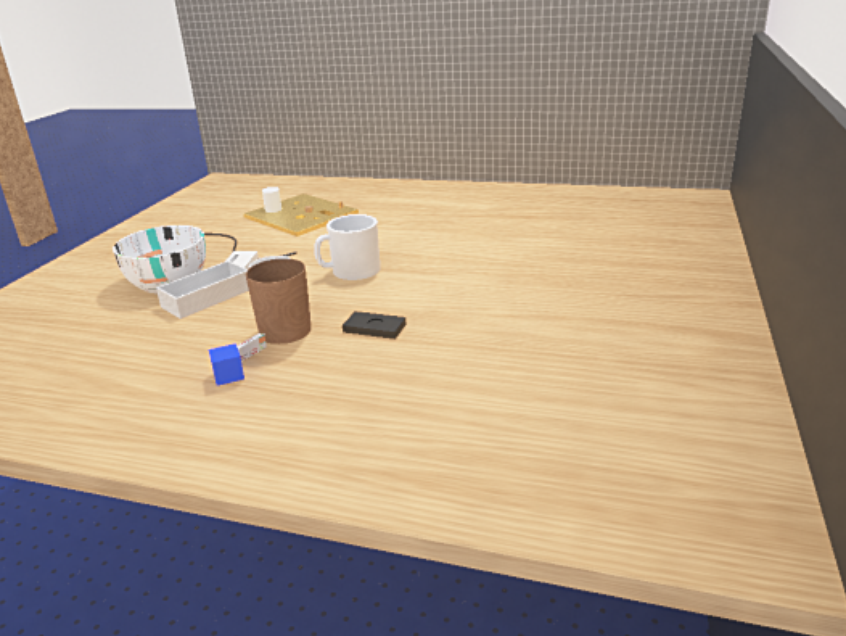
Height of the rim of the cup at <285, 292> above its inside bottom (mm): 99 mm
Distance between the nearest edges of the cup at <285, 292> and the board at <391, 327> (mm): 49 mm
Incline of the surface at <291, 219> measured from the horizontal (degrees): 0 deg
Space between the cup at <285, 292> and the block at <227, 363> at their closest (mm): 66 mm
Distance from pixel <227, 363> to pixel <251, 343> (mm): 73 mm
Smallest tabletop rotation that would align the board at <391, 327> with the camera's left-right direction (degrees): 19 deg
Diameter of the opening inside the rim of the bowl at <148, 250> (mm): 145 mm
